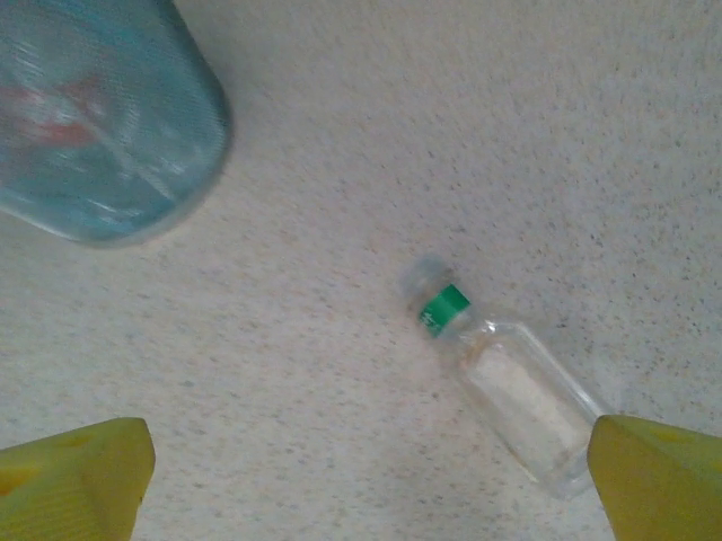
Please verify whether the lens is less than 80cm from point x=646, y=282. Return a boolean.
true
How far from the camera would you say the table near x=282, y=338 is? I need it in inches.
13.5in
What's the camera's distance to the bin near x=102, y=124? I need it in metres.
0.283m
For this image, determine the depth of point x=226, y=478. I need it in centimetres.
31.3cm
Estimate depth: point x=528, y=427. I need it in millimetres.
290mm
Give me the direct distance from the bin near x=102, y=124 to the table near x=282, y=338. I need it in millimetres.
191mm
